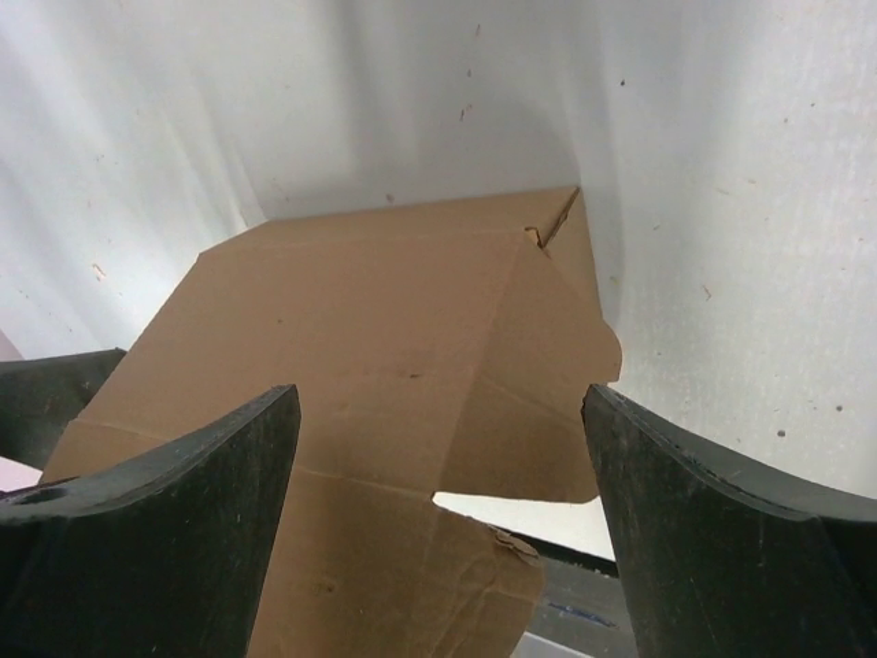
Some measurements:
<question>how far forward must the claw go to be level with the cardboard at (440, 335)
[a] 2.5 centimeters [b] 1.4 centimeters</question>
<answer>[b]</answer>
